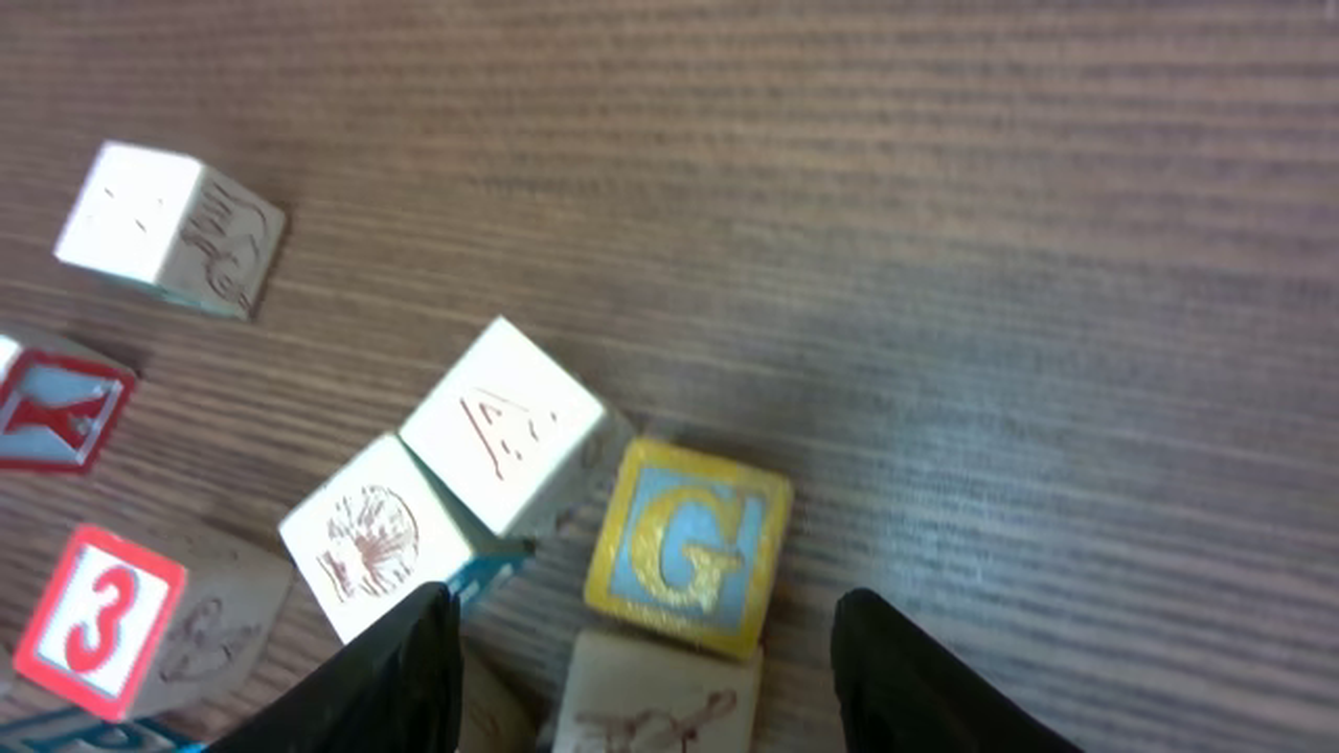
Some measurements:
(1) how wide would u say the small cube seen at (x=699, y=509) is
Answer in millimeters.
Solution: 30 millimeters
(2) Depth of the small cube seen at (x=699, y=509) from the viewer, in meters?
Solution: 0.115 meters
